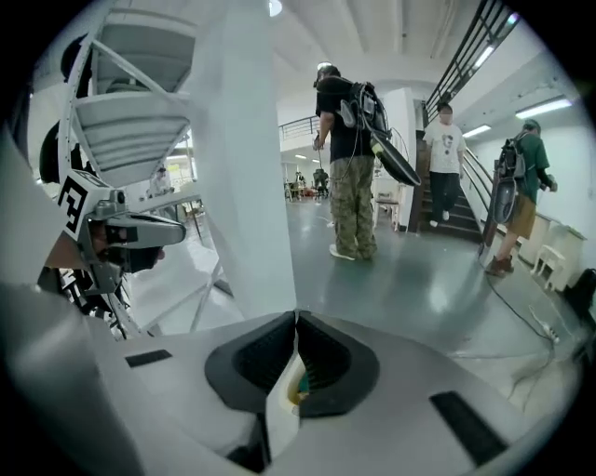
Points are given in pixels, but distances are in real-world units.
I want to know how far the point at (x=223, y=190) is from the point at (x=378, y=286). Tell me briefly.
Somewhere around 1.087 meters.

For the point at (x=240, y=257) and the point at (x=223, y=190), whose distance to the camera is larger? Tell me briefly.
Farther: the point at (x=240, y=257)

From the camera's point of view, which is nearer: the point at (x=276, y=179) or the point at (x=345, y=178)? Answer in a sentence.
The point at (x=276, y=179) is closer to the camera.

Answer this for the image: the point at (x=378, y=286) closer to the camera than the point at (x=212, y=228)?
No.

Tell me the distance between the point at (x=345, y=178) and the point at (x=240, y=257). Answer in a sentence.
My estimate is 0.911 meters.

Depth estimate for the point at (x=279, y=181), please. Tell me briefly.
About 0.523 meters from the camera.

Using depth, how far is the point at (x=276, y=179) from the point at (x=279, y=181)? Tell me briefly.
Estimated: 0.023 meters.

